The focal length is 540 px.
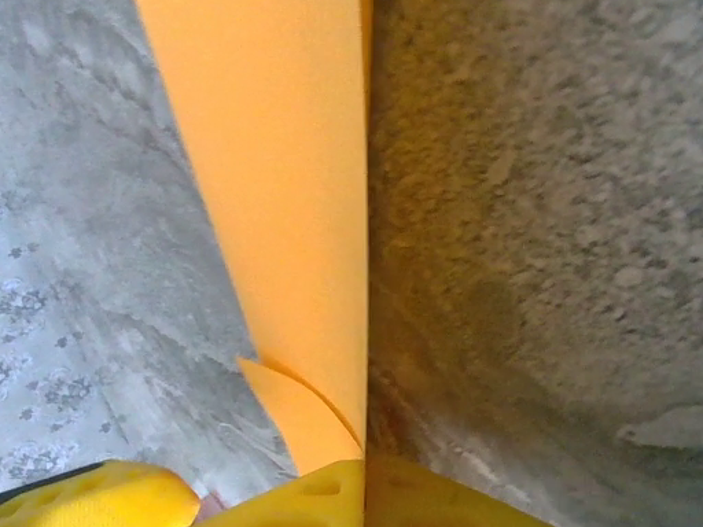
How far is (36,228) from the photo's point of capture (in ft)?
1.540

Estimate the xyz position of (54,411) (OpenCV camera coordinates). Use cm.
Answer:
(-34.3, 17.1, 61.3)

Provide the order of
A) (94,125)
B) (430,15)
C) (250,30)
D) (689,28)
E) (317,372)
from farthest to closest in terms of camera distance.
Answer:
(94,125) → (317,372) → (250,30) → (430,15) → (689,28)

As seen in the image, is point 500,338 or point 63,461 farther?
point 63,461

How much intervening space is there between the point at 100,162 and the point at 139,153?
0.173 feet

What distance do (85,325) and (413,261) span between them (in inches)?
18.05

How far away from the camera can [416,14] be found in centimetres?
7.1

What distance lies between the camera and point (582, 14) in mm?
55

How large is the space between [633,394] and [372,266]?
49 mm

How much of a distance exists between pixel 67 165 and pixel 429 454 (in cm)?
23.9

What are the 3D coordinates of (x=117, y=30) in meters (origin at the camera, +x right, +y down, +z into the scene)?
(-0.065, -0.064, 0.150)

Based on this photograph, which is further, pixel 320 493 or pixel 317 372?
pixel 317 372

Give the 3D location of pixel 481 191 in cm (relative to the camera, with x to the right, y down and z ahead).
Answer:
(1.8, -1.0, 7.4)

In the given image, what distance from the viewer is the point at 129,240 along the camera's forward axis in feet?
0.766

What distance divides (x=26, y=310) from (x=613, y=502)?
0.675m

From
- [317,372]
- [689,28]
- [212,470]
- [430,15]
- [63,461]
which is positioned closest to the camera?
[689,28]

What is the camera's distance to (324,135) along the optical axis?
3.67 inches

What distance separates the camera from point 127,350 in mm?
359

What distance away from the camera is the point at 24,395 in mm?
600

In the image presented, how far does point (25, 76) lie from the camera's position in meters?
0.259

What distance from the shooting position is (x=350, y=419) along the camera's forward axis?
12.4 cm

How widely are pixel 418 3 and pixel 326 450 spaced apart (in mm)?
112
